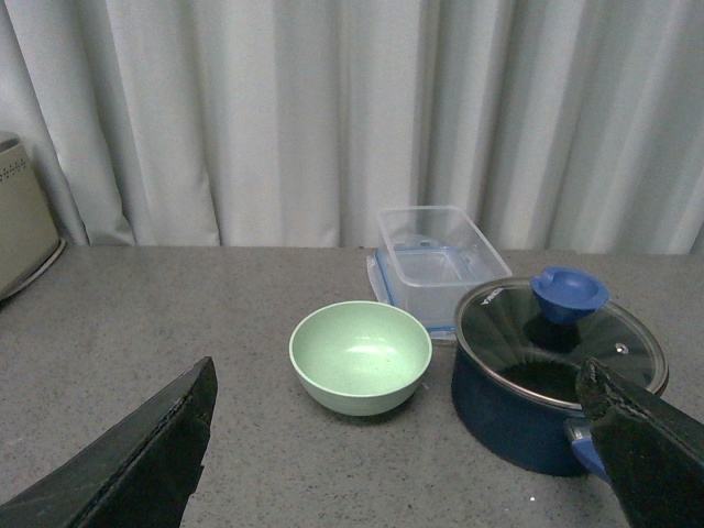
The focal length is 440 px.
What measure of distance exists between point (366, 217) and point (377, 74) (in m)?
0.209

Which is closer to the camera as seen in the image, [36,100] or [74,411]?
[74,411]

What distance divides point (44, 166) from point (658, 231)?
3.159ft

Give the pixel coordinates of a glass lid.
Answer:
(550, 342)

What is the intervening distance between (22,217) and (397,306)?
1.733ft

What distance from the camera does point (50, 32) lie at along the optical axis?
53.3cm

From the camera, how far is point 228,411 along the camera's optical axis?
41.9 centimetres

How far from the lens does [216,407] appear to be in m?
0.424

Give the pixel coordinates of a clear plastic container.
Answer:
[440,259]

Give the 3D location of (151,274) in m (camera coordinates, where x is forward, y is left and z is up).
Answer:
(0.641, 0.295, -0.007)

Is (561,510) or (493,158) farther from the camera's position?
(493,158)

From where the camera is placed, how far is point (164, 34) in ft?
1.791

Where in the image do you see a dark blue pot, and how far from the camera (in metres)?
[518, 414], 0.339 metres

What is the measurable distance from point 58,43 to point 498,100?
1.906ft

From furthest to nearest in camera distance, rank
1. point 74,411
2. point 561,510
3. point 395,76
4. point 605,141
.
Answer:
point 605,141 > point 395,76 > point 74,411 > point 561,510

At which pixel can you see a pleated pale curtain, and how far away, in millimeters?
(275, 109), 594 millimeters

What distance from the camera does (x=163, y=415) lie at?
8.0 cm

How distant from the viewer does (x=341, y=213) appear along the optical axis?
69.8 cm

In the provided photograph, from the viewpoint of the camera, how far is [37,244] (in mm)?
630

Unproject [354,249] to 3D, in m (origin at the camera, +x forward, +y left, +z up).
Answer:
(0.711, -0.004, 0.033)

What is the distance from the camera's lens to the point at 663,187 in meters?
0.678

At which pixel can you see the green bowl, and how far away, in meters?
(359, 356), 0.471 meters
